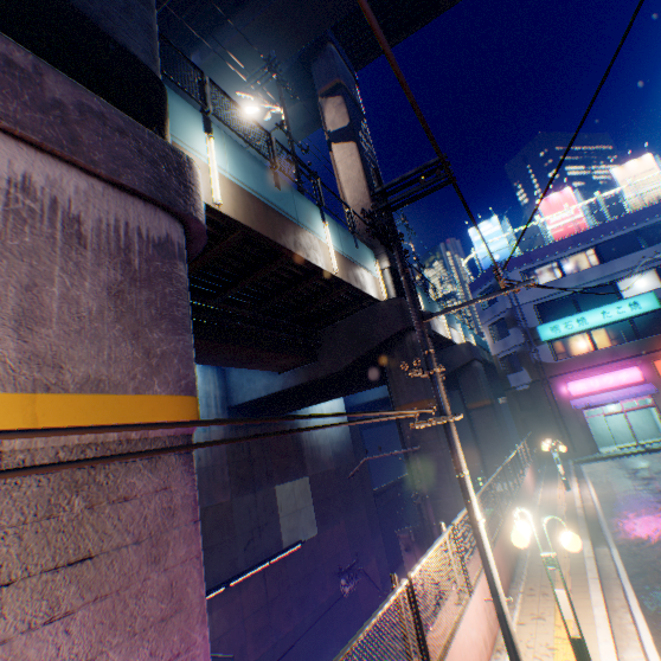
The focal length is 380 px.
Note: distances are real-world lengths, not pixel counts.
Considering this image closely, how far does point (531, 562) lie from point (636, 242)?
27.0 meters

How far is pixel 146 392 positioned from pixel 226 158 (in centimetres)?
657

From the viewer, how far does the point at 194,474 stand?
4.98 metres

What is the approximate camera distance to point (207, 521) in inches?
626

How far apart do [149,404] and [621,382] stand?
31023 mm

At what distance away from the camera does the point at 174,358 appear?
5.12 meters

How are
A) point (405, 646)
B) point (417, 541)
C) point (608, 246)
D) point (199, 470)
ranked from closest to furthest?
point (405, 646), point (417, 541), point (199, 470), point (608, 246)

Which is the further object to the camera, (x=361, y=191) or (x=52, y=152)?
(x=361, y=191)

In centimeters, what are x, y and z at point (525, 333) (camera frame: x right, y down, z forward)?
(1547, 19, 2933)

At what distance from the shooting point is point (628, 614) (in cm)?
749

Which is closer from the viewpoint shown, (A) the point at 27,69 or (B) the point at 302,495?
(A) the point at 27,69

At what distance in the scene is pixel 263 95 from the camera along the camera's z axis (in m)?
21.6

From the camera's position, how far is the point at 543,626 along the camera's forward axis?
293 inches

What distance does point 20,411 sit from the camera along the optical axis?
11.6 feet

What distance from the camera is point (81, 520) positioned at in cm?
374

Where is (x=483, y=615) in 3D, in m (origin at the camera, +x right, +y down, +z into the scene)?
(2.91, 5.36, 7.25)

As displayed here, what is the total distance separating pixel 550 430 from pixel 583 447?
2238 millimetres

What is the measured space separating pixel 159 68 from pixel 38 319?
564 centimetres

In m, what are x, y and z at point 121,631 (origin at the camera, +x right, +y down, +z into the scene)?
(-1.94, 2.80, 3.74)

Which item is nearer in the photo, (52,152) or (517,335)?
(52,152)

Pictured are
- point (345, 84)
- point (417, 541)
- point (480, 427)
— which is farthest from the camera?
point (480, 427)

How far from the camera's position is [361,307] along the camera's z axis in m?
16.8

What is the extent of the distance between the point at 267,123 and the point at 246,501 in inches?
829
